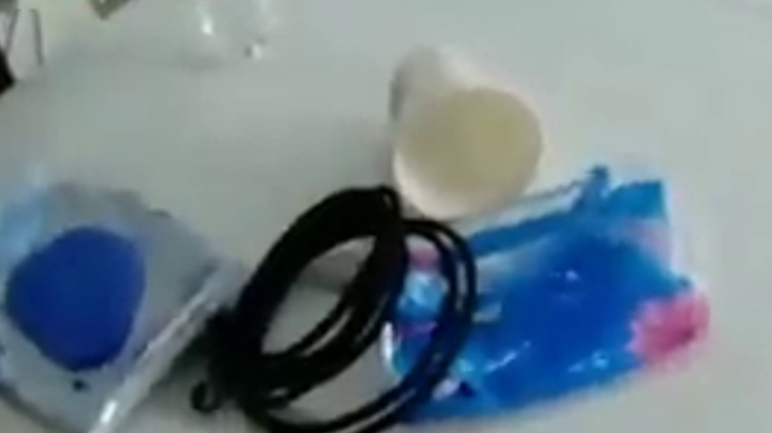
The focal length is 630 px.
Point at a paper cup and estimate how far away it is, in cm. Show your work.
Location: (467, 134)
Edge pixels: (393, 134), (540, 134)
Size in pixels = 540 - 393 = 147 px
Physical size ≈ 6.7 cm
Depth = focal length · physical size / size in pixels = 630 · 6.7 / 147 = 28.7 cm
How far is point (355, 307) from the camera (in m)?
0.212
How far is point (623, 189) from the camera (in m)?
0.247
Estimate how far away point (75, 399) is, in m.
0.231
